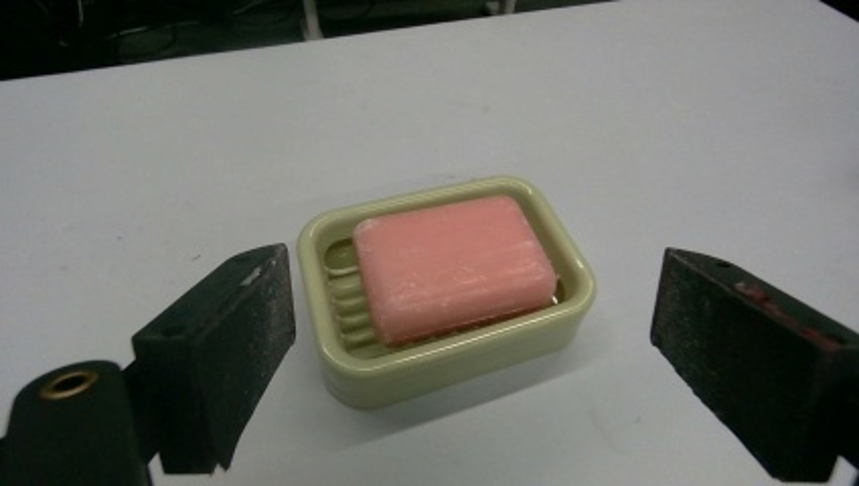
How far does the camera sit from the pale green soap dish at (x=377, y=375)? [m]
The pale green soap dish at (x=377, y=375) sits about 0.164 m away.
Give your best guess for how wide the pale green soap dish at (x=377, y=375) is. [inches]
It measures about 4.7 in.
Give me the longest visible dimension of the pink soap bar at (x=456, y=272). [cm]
Approximately 7.4 cm.
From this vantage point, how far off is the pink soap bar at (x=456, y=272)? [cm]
Its depth is about 17.4 cm.
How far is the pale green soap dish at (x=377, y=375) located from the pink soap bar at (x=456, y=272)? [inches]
~1.9 in
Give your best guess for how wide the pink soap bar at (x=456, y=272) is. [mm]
The pink soap bar at (x=456, y=272): about 52 mm.
